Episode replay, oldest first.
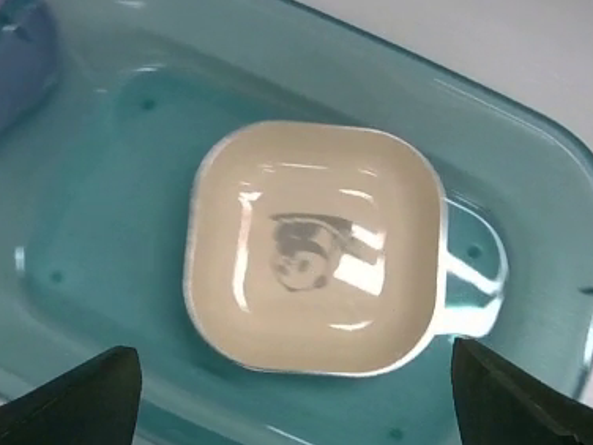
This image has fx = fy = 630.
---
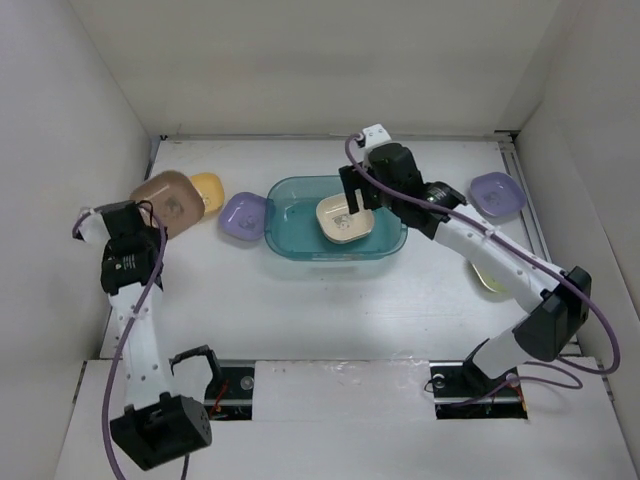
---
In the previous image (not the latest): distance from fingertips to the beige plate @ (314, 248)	226 millimeters.
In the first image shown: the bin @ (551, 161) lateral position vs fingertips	133 millimeters to the right.
